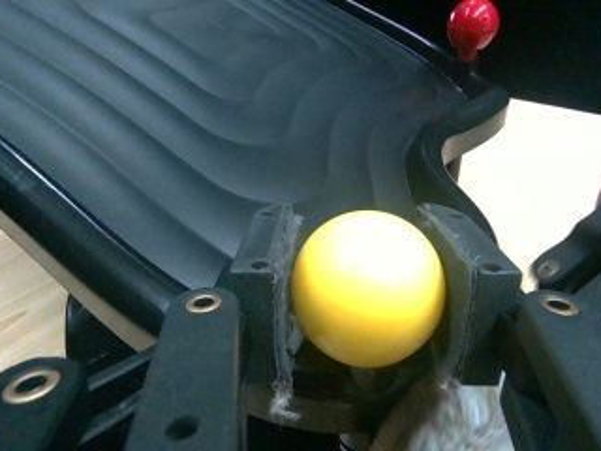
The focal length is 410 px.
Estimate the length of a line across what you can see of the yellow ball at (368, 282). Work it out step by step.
Real size ≈ 3.4 cm
Endpoints: (368, 211), (368, 367)
Size in the image = 367 - 211 = 156 px
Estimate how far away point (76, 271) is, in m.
0.120
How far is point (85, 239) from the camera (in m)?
0.122
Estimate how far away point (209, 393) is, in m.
0.052
